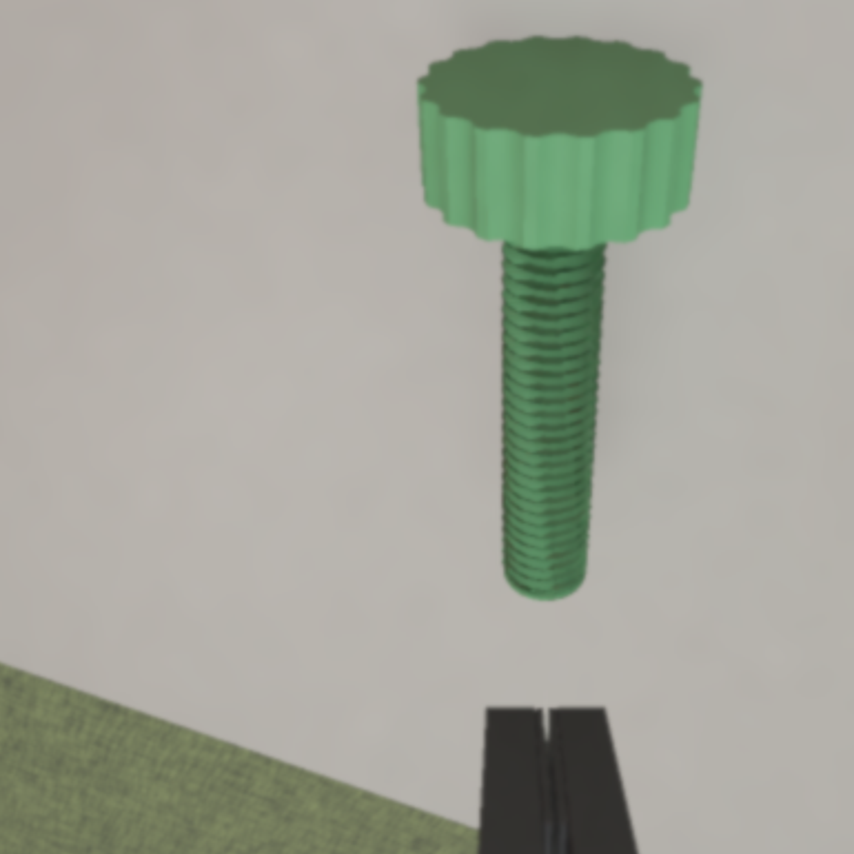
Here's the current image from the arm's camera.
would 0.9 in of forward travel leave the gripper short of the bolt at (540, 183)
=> Yes.
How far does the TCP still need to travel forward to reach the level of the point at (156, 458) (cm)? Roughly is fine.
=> Approximately 12 cm.
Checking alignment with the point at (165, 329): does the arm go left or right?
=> Left.
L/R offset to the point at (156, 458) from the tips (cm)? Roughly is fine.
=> Left by 9 cm.
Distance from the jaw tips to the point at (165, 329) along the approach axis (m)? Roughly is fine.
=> Approximately 0.11 m.
